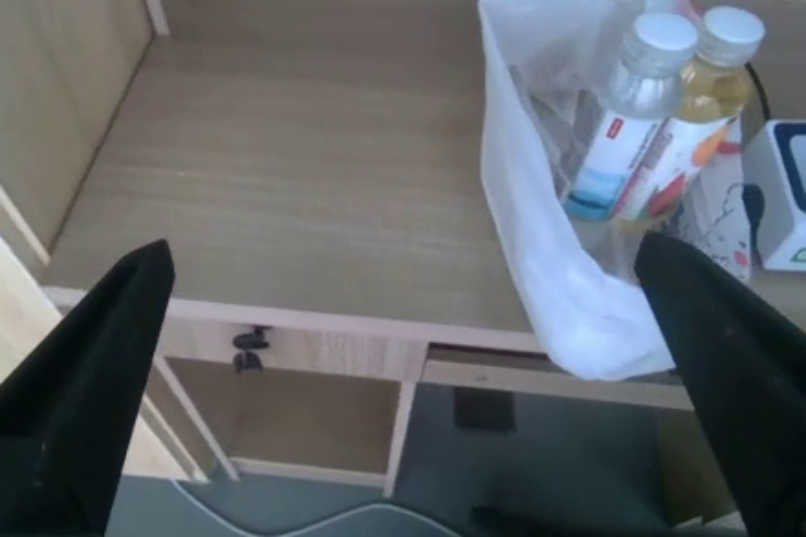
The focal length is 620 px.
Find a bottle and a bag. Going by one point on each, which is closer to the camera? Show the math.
Bottle: at (625, 107), depth ≈ 37.7 cm
Bag: at (559, 15), depth ≈ 53.7 cm
Depths: 37.7 < 53.7
Closer: bottle
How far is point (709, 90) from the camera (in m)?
0.397
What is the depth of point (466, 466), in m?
1.095
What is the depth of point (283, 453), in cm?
98.8
